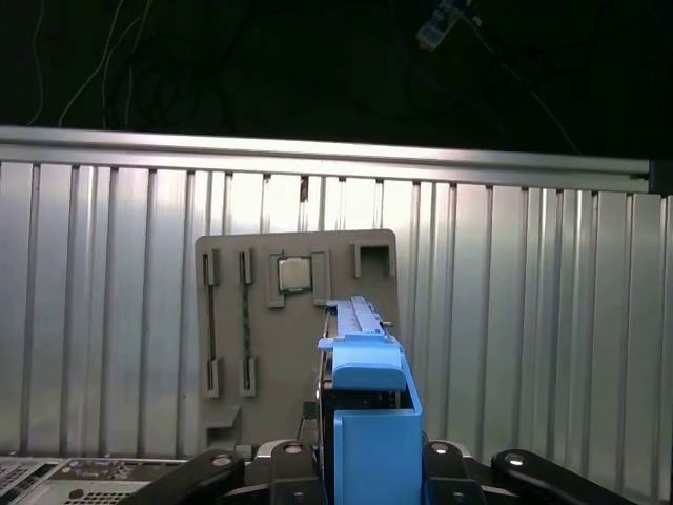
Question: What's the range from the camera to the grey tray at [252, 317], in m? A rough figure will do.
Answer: 0.43

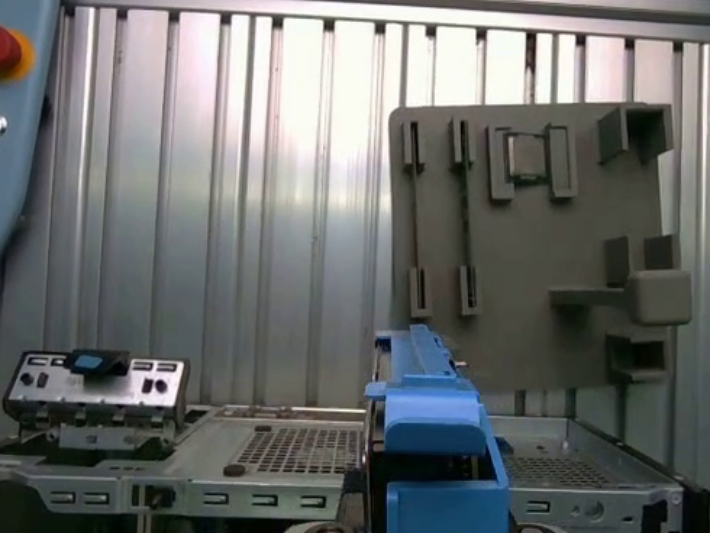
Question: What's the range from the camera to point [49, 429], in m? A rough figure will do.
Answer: 0.31

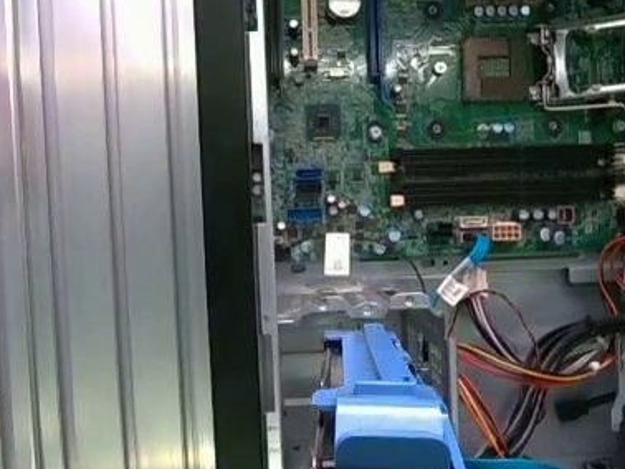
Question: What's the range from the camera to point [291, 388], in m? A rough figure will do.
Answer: 0.43

